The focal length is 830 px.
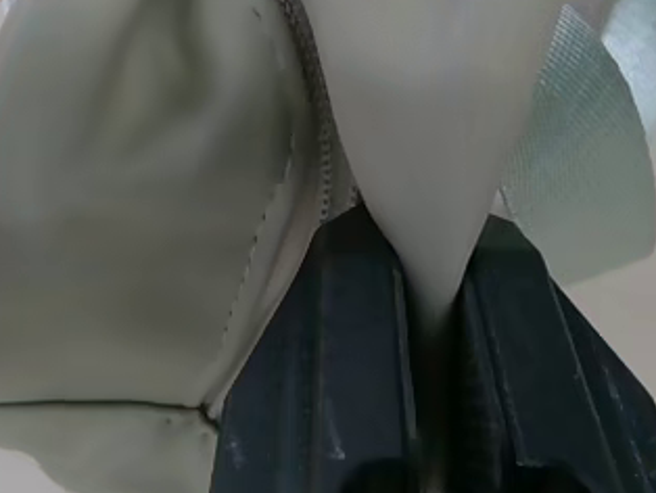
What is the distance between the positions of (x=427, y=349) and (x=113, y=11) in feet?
0.16

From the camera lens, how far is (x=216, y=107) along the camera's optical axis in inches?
3.79

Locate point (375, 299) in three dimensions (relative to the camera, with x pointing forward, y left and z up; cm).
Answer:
(6.9, -0.4, -0.4)

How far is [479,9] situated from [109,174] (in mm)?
45

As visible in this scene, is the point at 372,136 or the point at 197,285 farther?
the point at 197,285

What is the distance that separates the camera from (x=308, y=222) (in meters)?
0.10

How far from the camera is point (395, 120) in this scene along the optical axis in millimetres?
77

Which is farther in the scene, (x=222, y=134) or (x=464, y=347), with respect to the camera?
(x=222, y=134)

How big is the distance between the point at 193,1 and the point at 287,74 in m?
0.01

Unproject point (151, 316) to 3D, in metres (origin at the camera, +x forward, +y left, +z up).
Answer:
(0.104, 0.022, -0.009)

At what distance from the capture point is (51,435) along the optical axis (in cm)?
11.0

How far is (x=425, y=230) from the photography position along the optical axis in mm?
75

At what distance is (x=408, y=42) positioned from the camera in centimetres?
7.8

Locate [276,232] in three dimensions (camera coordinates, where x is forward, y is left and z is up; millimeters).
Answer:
(102, 6, 2)

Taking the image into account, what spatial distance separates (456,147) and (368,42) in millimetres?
14

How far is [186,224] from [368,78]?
0.03 meters

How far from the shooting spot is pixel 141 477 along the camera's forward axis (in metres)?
0.12

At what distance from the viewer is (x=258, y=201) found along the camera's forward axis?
0.10 metres

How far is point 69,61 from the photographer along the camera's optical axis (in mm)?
86
